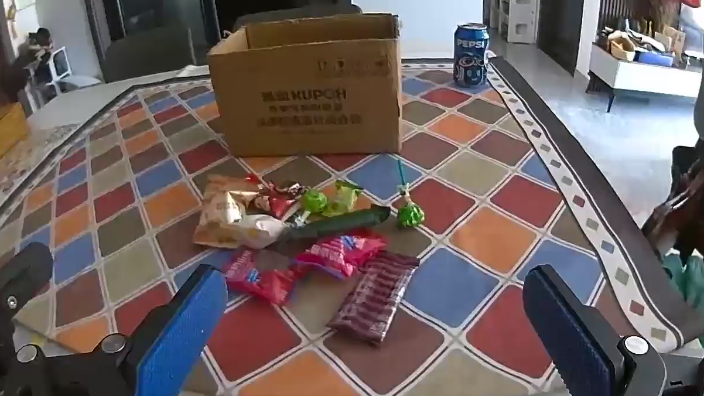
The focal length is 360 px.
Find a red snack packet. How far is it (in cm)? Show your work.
Pixel: (338, 256)
Endpoints: (337, 236), (347, 278)
Size in the image = √((347 - 337)² + (278 - 236)²) = 43 px
Physical size ≈ 3.5 cm
Distance from the camera = focal length × physical size / size in the image = 360 × 3.5 / 43 = 29.3 cm
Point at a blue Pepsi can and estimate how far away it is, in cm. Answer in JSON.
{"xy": [472, 37], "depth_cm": 57.6}
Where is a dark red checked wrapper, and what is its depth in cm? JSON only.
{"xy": [364, 314], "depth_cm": 25.1}
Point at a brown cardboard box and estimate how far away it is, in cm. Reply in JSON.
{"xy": [315, 84], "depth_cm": 40.1}
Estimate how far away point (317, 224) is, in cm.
32.8
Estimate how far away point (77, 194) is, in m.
0.41
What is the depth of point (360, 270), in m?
0.30
